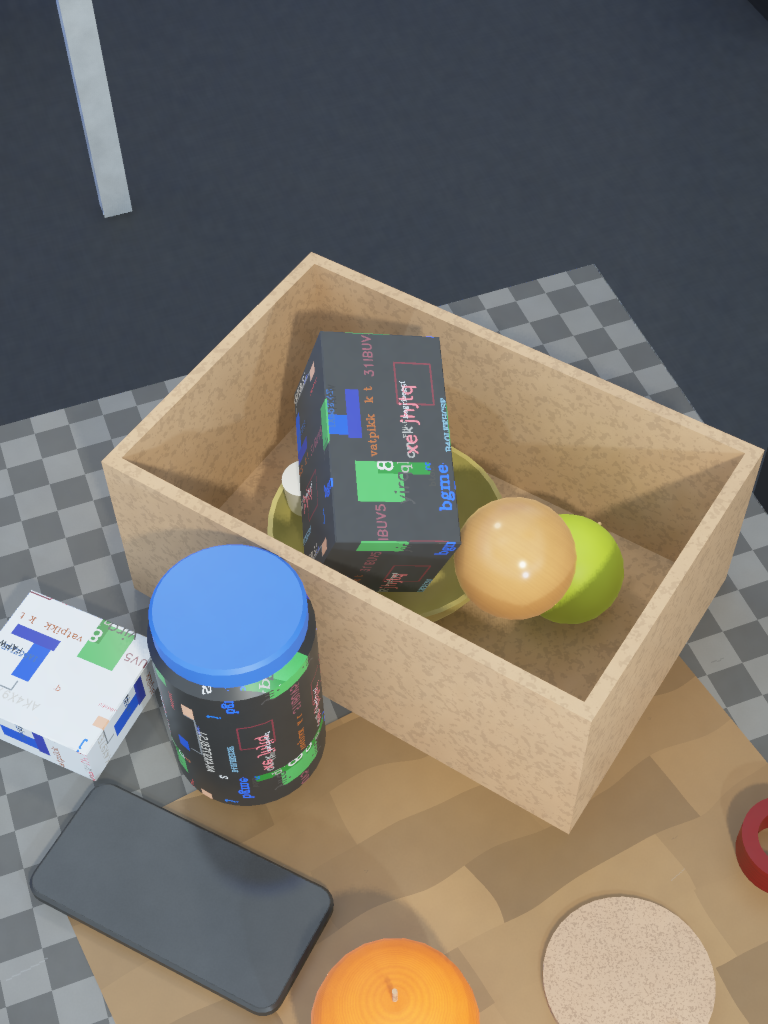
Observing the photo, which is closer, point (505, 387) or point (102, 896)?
point (102, 896)

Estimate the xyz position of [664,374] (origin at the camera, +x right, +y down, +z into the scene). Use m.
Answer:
(0.192, -0.094, 0.976)

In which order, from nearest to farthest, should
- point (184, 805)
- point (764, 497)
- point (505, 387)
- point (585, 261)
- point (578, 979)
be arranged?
point (578, 979) < point (184, 805) < point (505, 387) < point (764, 497) < point (585, 261)

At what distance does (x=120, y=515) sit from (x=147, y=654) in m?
0.080

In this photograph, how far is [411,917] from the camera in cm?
73.9

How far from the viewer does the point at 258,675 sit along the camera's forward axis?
0.680m

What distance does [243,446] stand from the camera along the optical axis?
0.895 m

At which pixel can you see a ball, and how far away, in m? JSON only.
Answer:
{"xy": [515, 558], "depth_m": 0.744}

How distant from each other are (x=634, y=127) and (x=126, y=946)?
1727mm

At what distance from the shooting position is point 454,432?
35.79 inches

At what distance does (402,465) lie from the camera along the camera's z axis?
76.8 centimetres

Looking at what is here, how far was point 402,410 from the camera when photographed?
781 mm

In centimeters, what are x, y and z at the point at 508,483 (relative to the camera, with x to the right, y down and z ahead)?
(8.0, -1.8, 91.3)

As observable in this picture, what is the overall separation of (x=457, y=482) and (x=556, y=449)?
0.065 meters

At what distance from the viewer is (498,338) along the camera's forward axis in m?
0.830

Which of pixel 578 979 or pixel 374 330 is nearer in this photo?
pixel 578 979

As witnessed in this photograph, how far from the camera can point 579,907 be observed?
2.430 feet

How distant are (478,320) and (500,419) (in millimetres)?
159
